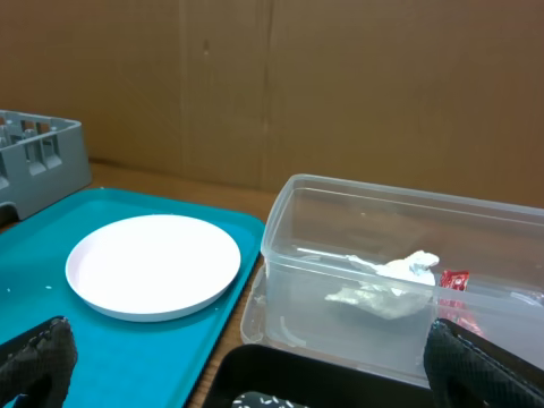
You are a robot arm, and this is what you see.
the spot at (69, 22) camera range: 60.6 centimetres
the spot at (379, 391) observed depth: 26.3 centimetres
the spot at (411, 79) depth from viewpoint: 52.9 centimetres
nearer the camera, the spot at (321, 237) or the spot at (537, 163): The spot at (321, 237)
